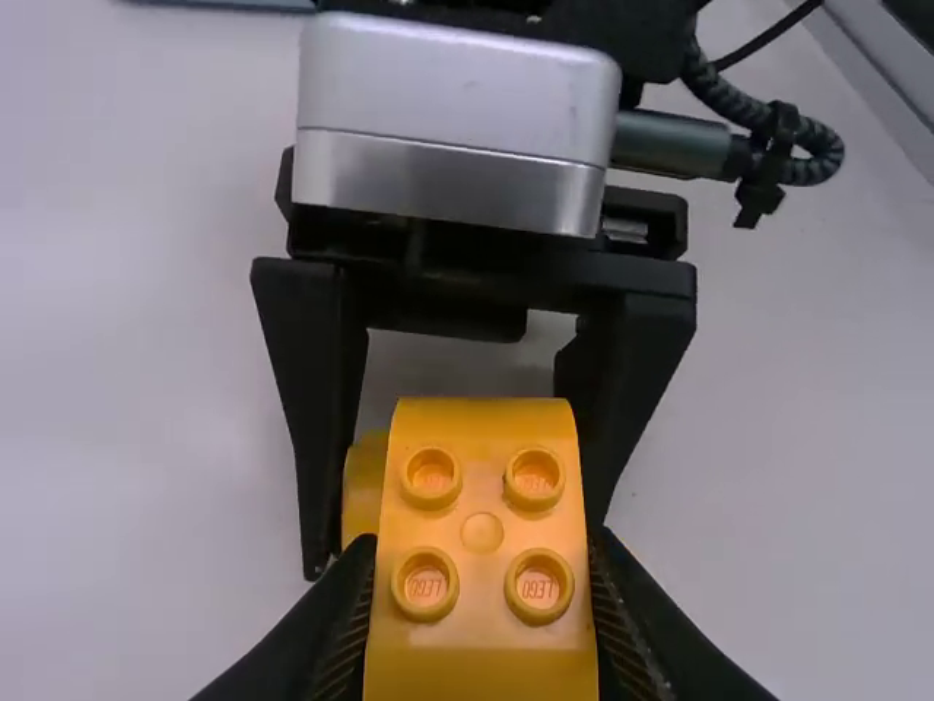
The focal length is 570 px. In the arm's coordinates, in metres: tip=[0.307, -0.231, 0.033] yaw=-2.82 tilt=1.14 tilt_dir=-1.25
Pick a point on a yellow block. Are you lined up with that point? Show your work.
Yellow block: at (482, 643)
Spot straight below the gripper: (482, 562)
Offset right in the picture ≈ 0.000 m
Offset up in the picture ≈ -0.015 m
Picture right, in the arm's axes = (cos(yaw), sin(yaw)) = (cos(-2.82), sin(-2.82)) = (-0.949, -0.316)
Picture up, in the arm's axes = (-sin(yaw), cos(yaw)) = (0.316, -0.949)
Move = offset right · picture right + offset up · picture up = 0.000 · (-0.949, -0.316) + (-0.015) · (0.316, -0.949) = (-0.005, 0.014) m
Target = tip + move = (0.307, -0.231) + (-0.005, 0.014) = (0.302, -0.217) m
Length of the move = √((-0.005)² + 0.014²) = 0.015 m
Lined up (within 0.02 m)? 0.015 < 0.02, so yes
